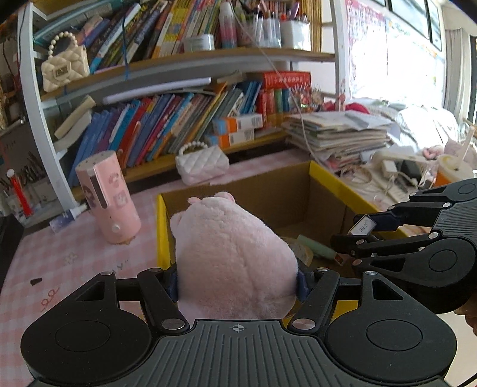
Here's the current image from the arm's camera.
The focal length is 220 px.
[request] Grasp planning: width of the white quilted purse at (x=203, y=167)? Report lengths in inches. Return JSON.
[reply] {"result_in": 4.9}
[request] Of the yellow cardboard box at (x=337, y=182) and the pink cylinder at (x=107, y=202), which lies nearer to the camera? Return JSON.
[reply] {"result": "yellow cardboard box"}
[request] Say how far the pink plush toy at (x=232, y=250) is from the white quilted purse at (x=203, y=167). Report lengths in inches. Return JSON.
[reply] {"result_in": 17.5}
